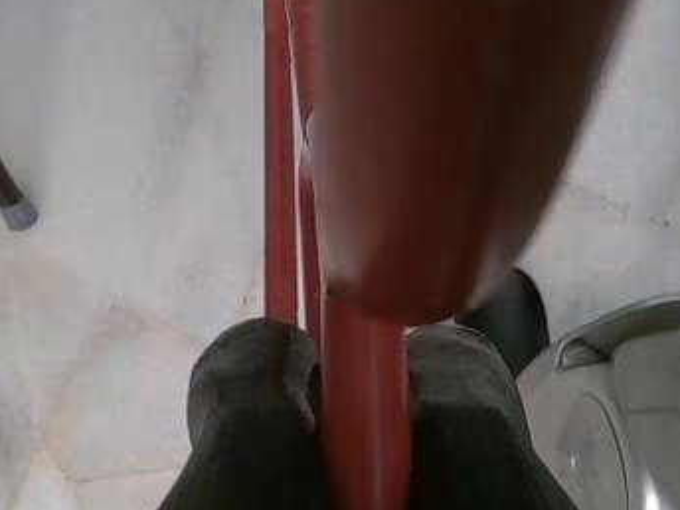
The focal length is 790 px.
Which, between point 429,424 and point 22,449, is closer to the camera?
point 429,424

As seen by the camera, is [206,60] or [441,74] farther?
[206,60]

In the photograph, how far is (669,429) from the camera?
0.25 meters

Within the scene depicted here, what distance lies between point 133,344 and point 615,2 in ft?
1.91

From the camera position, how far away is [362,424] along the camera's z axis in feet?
0.22

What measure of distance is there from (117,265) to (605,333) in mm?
396

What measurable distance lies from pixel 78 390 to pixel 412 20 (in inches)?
23.95

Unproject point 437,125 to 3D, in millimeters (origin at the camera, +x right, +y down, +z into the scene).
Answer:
(9, -12, 77)

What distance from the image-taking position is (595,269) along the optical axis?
1.999ft

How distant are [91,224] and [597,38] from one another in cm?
58.2

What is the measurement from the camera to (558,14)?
2.80 inches

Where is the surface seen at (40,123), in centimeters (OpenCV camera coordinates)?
(-23.6, -10.3, 61.4)

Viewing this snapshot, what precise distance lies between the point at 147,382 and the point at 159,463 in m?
0.07

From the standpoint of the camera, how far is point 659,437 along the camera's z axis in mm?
253

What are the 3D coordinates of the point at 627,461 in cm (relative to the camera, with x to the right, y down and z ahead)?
(10.0, 7.2, 27.5)

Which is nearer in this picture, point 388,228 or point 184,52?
point 388,228

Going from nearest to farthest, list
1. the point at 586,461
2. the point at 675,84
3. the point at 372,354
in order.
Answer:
the point at 372,354
the point at 586,461
the point at 675,84

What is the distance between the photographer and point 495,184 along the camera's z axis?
0.268 ft

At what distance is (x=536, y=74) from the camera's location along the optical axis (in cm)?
7.5

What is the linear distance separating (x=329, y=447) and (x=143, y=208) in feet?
1.87

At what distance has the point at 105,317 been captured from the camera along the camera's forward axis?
0.62 metres

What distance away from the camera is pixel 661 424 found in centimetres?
25.4

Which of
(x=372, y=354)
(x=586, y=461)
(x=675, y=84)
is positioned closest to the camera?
(x=372, y=354)
